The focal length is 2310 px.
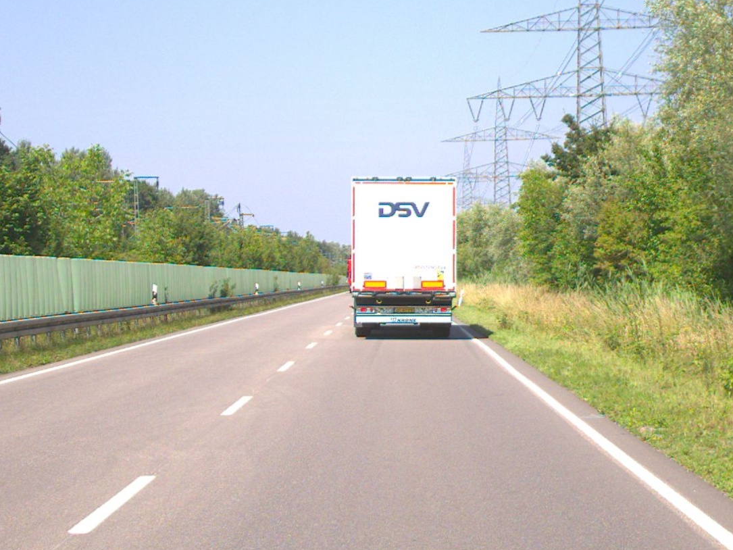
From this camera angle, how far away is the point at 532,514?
15.0 m

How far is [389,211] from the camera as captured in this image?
182ft

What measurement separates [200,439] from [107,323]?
33057mm

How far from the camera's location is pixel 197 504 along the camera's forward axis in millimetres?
15765

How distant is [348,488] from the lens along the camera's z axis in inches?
660

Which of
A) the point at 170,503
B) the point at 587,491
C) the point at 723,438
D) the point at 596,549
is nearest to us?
the point at 596,549

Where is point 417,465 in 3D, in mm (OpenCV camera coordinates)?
(413, 1544, 18883)

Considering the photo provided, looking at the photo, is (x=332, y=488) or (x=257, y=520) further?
(x=332, y=488)

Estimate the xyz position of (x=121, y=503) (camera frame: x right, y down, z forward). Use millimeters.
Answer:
(-1633, 1516, 15460)

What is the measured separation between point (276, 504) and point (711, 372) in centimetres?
1843

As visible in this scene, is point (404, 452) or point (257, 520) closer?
point (257, 520)

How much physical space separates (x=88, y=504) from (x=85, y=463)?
3405 mm

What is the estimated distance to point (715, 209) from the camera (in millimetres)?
52556

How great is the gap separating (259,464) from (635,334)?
28.8 metres

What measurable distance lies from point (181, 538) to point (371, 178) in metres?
41.8

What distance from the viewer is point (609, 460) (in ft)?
63.2

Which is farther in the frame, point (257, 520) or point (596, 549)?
point (257, 520)

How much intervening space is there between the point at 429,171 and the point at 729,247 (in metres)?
8.69

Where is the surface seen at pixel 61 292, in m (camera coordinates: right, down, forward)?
(-6.16, 0.36, 46.94)

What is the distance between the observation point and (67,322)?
45.7 m

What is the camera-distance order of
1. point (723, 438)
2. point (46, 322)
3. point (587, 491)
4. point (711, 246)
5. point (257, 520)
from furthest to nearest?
point (711, 246), point (46, 322), point (723, 438), point (587, 491), point (257, 520)

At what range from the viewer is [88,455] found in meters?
19.7

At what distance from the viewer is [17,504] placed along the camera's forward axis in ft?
51.4
